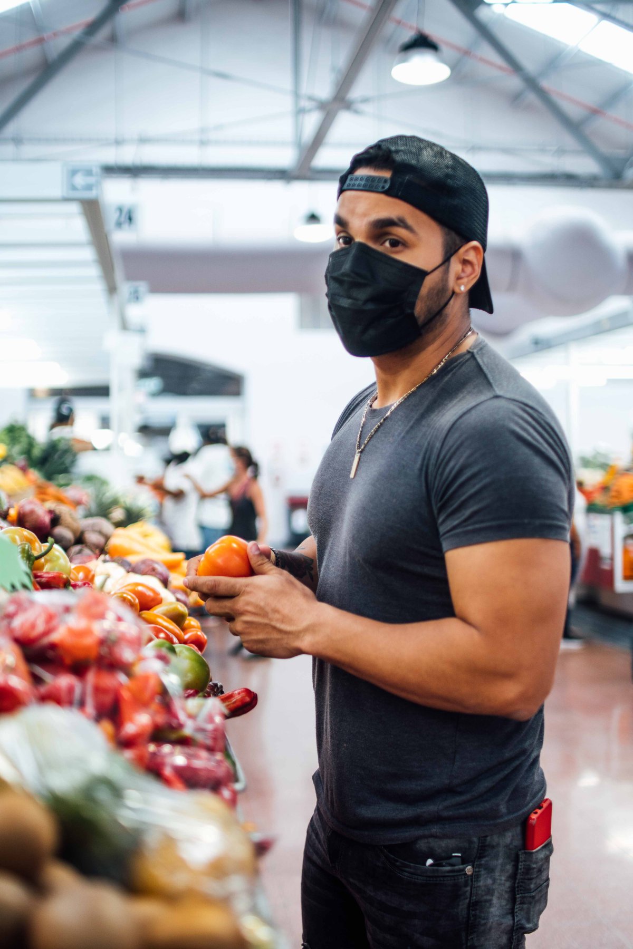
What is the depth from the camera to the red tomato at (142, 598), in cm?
164.1
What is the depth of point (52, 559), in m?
1.709
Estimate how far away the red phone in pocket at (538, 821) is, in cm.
123.5
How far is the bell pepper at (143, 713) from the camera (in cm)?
75.3
